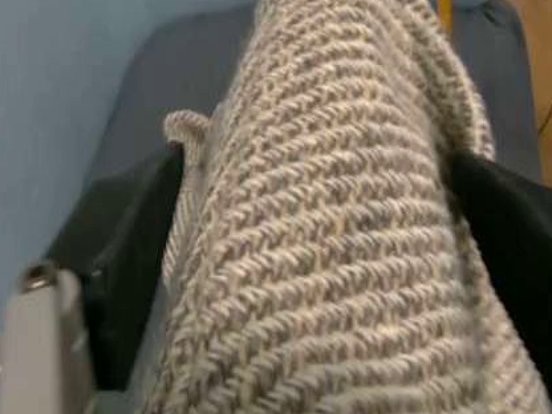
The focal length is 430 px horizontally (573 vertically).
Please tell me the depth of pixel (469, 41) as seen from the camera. Around 63 centimetres
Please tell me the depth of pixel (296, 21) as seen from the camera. Around 14 centimetres
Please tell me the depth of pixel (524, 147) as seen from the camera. Around 55 centimetres
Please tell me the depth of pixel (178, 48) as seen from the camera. Around 69 centimetres
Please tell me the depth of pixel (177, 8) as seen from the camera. Around 71 centimetres
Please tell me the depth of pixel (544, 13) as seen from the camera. Around 122 centimetres
